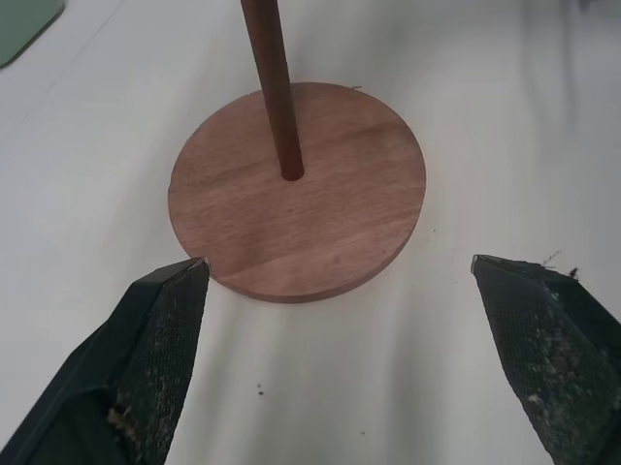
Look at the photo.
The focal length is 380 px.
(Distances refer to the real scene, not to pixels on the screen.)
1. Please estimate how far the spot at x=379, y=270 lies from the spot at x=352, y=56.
15.8 centimeters or so.
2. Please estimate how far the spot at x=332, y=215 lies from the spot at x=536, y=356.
12.9 centimeters or so.
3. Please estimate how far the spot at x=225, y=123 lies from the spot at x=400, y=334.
15.9 centimeters or so.
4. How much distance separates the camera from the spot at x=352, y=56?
About 26.0 centimeters.
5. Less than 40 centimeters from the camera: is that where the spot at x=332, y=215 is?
yes
